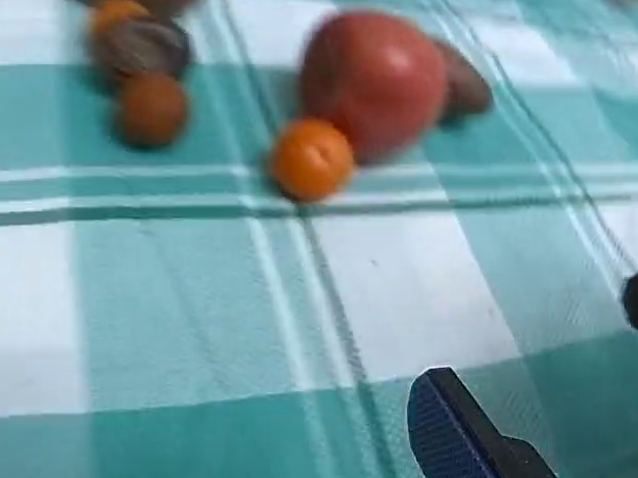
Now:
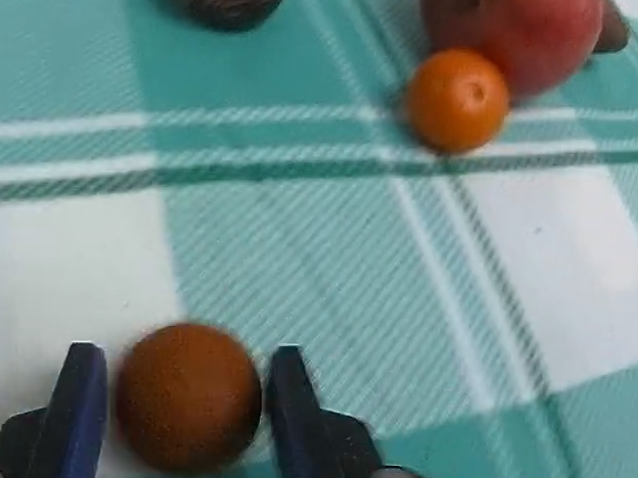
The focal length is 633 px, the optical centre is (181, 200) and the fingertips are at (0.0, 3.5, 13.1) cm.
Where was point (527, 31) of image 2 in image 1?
[371, 104]
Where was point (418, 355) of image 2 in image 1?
[254, 349]
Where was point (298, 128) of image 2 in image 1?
[182, 180]
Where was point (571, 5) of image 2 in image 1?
[412, 83]
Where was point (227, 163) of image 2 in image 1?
[124, 206]
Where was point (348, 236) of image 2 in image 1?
[210, 263]
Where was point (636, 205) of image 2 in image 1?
[481, 245]
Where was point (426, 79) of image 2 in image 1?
[285, 143]
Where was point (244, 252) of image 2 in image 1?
[128, 270]
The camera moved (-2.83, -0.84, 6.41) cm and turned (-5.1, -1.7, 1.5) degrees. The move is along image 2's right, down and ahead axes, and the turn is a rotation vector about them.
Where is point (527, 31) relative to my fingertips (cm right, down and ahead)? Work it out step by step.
Same point in image 1: (371, 104)
Lens distortion: too large to triangulate
Depth by eye ≈ 17.7 cm
Right of the camera ≈ 11.2 cm
Down from the camera ≈ -5.5 cm
Offset = (right, down, depth) - fingertips = (11.2, -5.5, 17.7) - (0.0, 3.5, 13.1) = (11.2, -9.0, 4.6) cm
Is that point where the fingertips would close? no
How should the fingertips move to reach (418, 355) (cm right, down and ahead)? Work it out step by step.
Same point in image 1: (254, 349)
Lens distortion: too large to triangulate
Depth by eye ≈ 15.0 cm
Right of the camera ≈ 6.1 cm
Down from the camera ≈ 4.0 cm
Offset = (right, down, depth) - fingertips = (6.1, 4.0, 15.0) - (0.0, 3.5, 13.1) = (6.1, 0.5, 1.9) cm
Is that point where the fingertips would close? no
